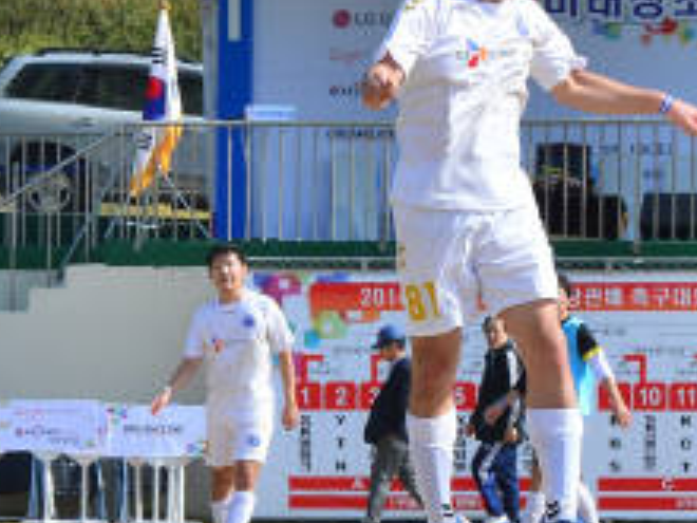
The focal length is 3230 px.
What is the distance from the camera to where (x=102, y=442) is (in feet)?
83.4

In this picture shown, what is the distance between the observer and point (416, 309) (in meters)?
10.8

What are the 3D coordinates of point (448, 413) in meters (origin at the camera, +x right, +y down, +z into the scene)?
(0.35, 0.53, 11.29)

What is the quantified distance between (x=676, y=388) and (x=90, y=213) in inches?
204

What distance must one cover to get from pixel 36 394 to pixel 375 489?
10.9 feet

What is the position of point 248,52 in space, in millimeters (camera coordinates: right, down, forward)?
(-969, -2034, 31532)

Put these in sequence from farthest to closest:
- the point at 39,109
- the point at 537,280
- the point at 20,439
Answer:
the point at 39,109 → the point at 20,439 → the point at 537,280

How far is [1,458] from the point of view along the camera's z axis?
1053 inches

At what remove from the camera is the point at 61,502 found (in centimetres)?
2738

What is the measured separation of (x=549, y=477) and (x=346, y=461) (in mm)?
14480

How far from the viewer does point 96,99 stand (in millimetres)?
36726

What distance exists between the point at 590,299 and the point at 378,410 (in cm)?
212

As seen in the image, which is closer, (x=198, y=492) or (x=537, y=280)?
(x=537, y=280)

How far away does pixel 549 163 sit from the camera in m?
26.6

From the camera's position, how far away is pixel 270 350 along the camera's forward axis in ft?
66.3

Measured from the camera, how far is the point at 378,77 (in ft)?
33.1

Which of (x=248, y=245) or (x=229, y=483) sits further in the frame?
(x=248, y=245)

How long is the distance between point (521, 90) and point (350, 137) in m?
15.4

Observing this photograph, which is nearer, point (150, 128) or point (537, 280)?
point (537, 280)

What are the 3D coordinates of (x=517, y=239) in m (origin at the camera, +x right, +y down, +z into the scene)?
(0.56, -0.07, 10.76)

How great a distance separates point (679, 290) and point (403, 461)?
263 cm

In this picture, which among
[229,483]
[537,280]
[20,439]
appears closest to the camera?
[537,280]

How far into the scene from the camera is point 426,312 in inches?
424
